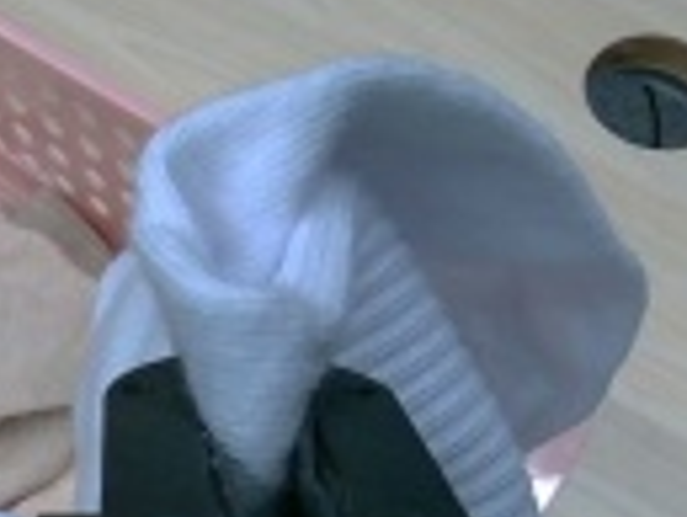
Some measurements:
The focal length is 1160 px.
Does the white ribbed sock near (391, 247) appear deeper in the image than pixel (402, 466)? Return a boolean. True
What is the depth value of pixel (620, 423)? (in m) 0.373 meters.
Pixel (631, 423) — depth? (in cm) 37.4 centimeters.
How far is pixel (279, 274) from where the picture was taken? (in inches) 4.0 inches.
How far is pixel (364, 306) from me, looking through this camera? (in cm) 12.3 centimeters.
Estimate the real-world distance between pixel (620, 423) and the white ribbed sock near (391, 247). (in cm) 26.1 centimeters.
